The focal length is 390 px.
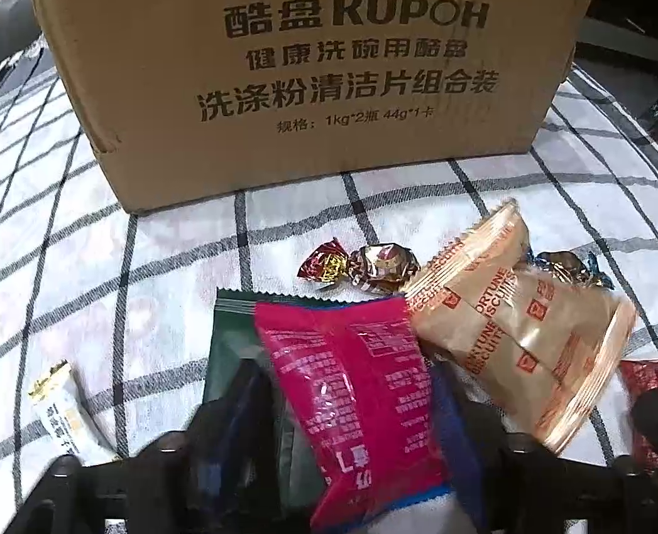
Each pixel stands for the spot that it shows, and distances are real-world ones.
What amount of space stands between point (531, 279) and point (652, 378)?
0.239 feet

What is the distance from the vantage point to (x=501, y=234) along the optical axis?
12.8 centimetres

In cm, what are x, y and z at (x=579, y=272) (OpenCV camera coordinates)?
(10.9, 0.2, 14.3)

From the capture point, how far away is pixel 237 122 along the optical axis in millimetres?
149

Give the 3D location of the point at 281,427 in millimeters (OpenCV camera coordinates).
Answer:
(-15, 50, 114)

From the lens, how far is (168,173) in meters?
0.162

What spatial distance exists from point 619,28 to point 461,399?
2971 millimetres

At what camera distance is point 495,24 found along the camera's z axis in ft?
0.421

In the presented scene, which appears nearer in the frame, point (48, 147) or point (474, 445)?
point (474, 445)

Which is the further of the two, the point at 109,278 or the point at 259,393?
the point at 109,278

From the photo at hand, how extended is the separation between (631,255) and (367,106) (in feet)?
0.537

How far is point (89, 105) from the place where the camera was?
119 millimetres

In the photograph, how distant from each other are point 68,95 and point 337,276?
0.428 feet

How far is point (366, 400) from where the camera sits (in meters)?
0.101

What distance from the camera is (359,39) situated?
0.420 feet

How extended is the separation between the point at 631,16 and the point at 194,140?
3.271 meters

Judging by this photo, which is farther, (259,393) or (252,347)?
(252,347)

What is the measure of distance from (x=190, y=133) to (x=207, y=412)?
11.2 cm

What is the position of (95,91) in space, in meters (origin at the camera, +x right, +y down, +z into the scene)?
(-0.088, -0.066, 0.116)

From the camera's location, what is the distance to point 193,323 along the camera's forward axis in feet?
0.486

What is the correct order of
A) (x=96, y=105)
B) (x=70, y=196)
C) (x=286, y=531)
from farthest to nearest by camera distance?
(x=70, y=196)
(x=96, y=105)
(x=286, y=531)

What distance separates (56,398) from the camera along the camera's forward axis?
0.119 m

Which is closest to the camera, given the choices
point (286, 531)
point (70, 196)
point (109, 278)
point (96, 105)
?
point (286, 531)
